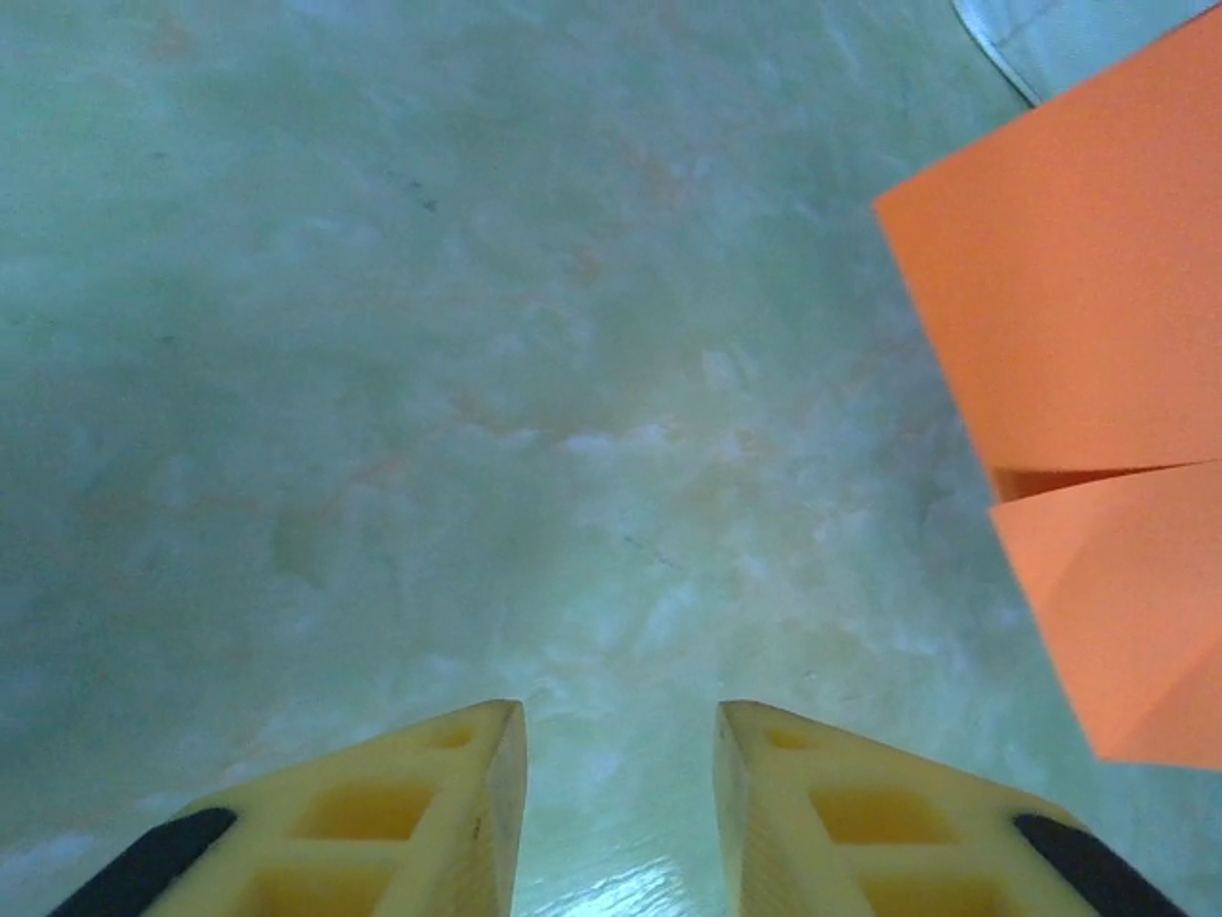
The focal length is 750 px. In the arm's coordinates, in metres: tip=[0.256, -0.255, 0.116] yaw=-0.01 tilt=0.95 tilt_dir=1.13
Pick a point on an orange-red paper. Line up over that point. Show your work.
Orange-red paper: at (1058, 247)
Spot straight below the gripper: (407, 695)
Error right in the image: about 0.134 m
Error up in the image: about 0.114 m
Image right, in the arm's axes = (cos(yaw), sin(yaw)) = (cos(-0.01), sin(-0.01)) = (1.000, -0.010)
Image up, in the arm's axes = (-sin(yaw), cos(yaw)) = (0.010, 1.000)
Move = error right * image right + error up * image up = 0.134 * (1.000, -0.010) + 0.114 * (0.010, 1.000) = (0.135, 0.113) m
Target = tip + move = (0.256, -0.255) + (0.135, 0.113) = (0.391, -0.142) m
Distance to move = sqrt(0.135^2 + 0.113^2) = 0.176 m
Already lined up (within 0.02 m)? 0.176 >= 0.02, so no
